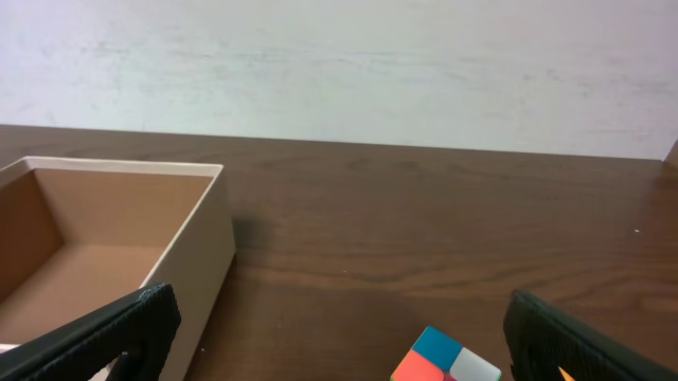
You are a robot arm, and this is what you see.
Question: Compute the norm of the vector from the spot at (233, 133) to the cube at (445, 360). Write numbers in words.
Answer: five hundred seventeen millimetres

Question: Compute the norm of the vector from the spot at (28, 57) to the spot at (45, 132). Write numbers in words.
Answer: one hundred twenty-four millimetres

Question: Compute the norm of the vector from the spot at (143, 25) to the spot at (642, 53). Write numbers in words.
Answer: seven hundred fifty-one millimetres

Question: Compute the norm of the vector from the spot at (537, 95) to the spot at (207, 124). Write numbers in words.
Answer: five hundred fifty-four millimetres

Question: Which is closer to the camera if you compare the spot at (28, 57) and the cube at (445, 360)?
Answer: the cube at (445, 360)

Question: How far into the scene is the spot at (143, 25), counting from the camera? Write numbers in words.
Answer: five hundred twenty-five millimetres

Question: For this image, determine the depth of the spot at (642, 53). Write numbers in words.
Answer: five hundred three millimetres

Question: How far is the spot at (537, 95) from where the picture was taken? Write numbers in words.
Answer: five hundred forty-four millimetres

